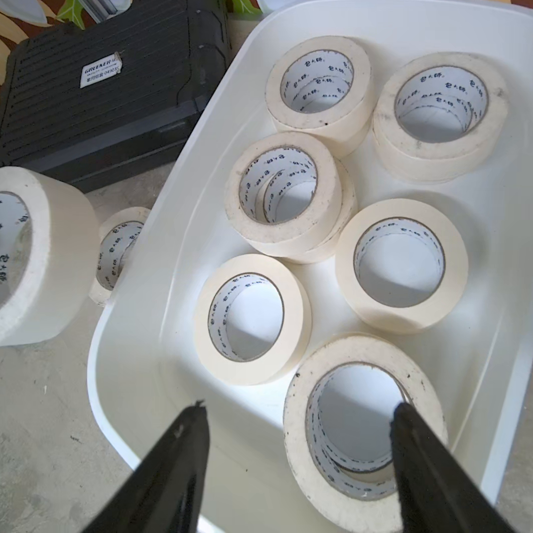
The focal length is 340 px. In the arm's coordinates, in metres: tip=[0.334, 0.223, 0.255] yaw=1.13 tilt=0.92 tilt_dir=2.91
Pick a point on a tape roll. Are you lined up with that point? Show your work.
Tape roll: at (13, 299)
Spot straight below the gripper: (365, 406)
Error right in the picture ~ -0.202 m
Error up in the picture ~ 0.057 m
Picture right, in the arm's axes = (cos(yaw), sin(yaw)) = (cos(1.13), sin(1.13)) = (0.427, 0.904)
Picture up, in the arm's axes = (-sin(yaw), cos(yaw)) = (-0.904, 0.427)
Move = error right * picture right + error up * picture up = -0.202 * (0.427, 0.904) + 0.057 * (-0.904, 0.427) = (-0.138, -0.158) m
Target = tip + move = (0.334, 0.223) + (-0.138, -0.158) = (0.196, 0.065) m
Length of the move = sqrt((-0.138)**2 + (-0.158)**2) = 0.210 m
Lined up (within 0.02 m)? 0.210 >= 0.02, so no
